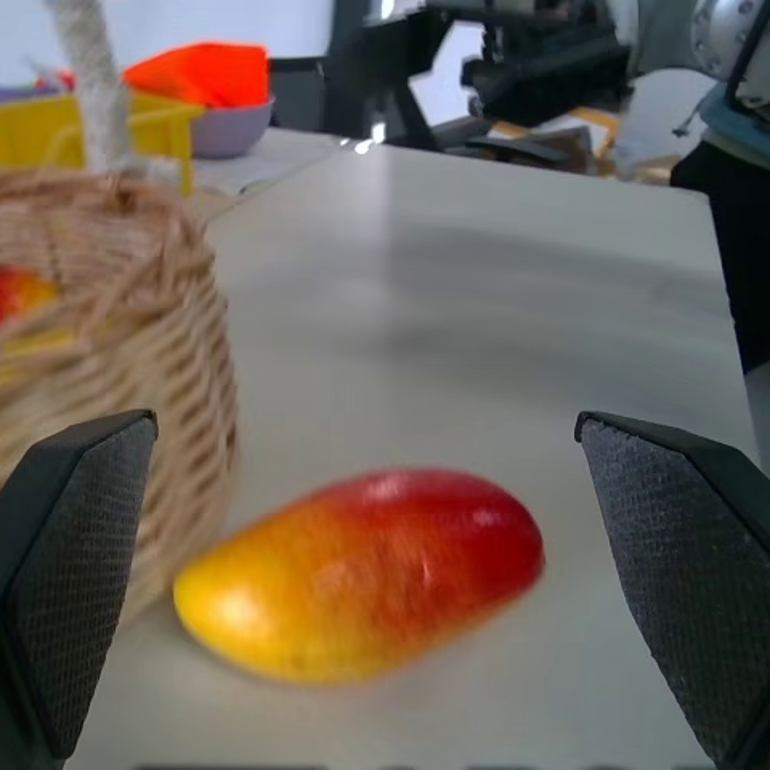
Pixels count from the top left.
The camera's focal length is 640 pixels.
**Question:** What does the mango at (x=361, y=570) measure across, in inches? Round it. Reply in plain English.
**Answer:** The breadth of the mango at (x=361, y=570) is about 2 in.

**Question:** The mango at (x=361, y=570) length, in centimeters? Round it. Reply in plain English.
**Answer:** The object referred to as the mango at (x=361, y=570) is roughly 10 cm long.

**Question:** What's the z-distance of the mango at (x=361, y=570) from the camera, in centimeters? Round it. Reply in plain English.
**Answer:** Measured from the camera, the mango at (x=361, y=570) is 17 cm away.

